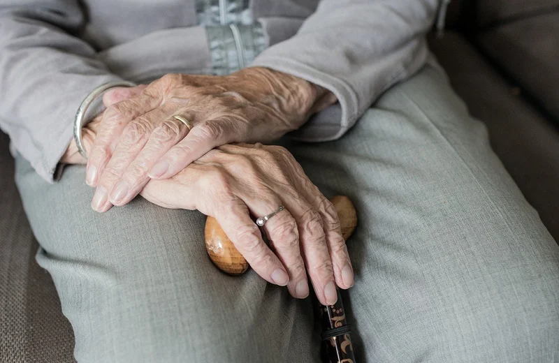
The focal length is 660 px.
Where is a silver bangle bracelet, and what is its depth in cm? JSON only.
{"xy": [86, 106], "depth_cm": 52.5}
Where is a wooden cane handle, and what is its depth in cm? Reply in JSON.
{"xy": [239, 262], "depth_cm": 46.9}
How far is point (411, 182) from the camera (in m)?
0.534
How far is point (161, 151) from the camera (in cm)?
48.2
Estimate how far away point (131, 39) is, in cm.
65.2
